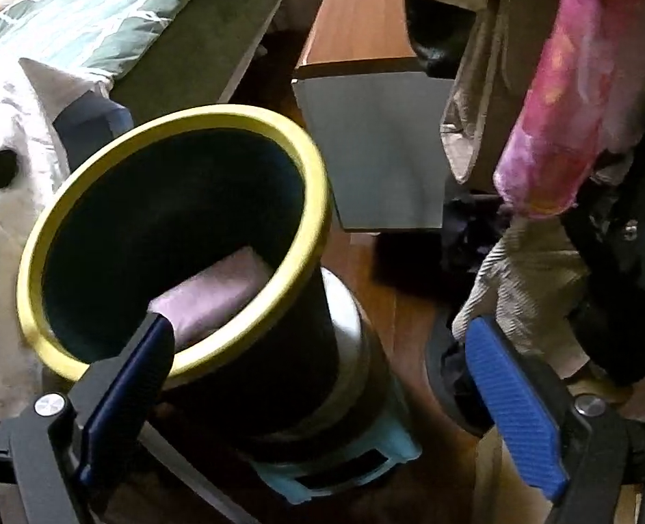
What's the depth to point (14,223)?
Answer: About 27.3 cm.
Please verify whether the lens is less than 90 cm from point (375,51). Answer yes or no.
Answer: Yes.
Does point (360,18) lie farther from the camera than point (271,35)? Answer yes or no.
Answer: No.
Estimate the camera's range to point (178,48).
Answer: About 98.4 cm.
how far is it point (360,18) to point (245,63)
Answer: About 84.5 cm.
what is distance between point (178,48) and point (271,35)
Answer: About 127.2 cm.
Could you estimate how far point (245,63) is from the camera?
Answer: About 135.4 cm.
